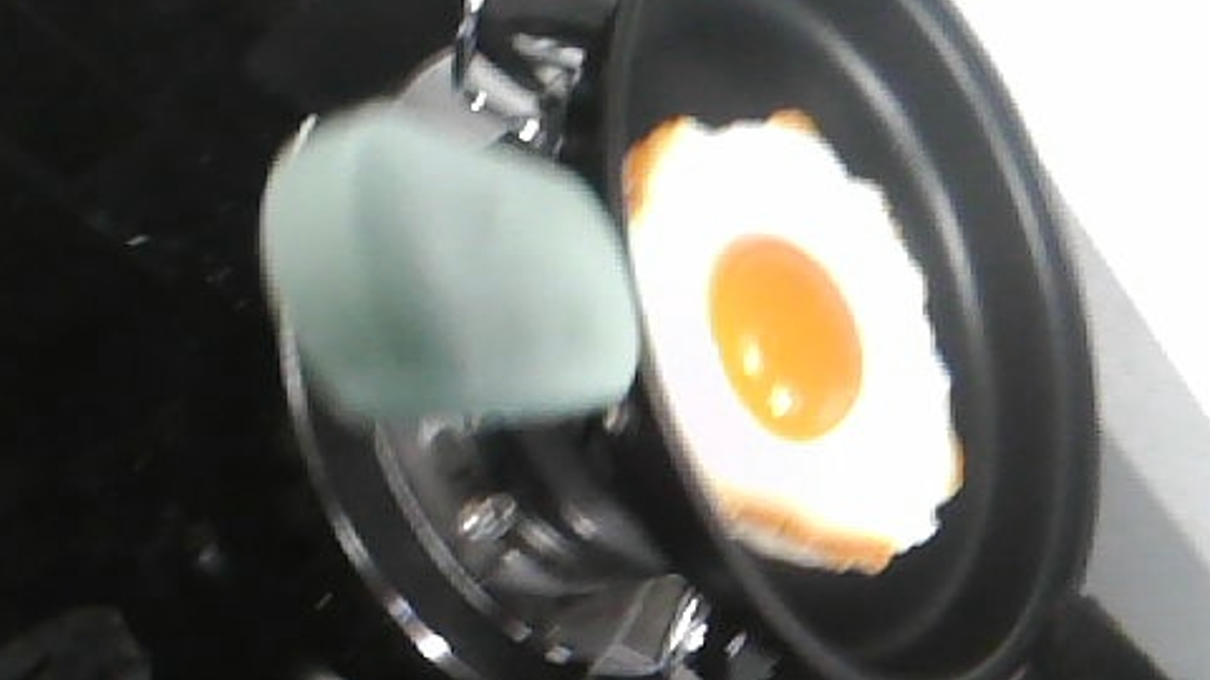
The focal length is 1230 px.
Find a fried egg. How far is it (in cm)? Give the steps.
Pixel: (777, 275)
Edge pixels: (736, 124), (853, 567)
Size in the image = √((853 - 736)² + (567 - 124)²) = 458 px
True size ≈ 9.1 cm
Distance from the camera = focal length × true size / size in the image = 1230 × 9.1 / 458 = 24.4 cm
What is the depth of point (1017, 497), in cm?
29.1
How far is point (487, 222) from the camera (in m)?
0.130
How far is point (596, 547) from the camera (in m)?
0.260
